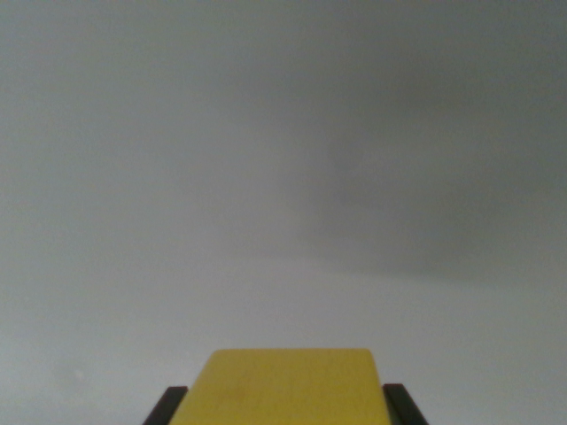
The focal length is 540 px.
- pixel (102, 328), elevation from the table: 0 cm
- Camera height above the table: 24 cm
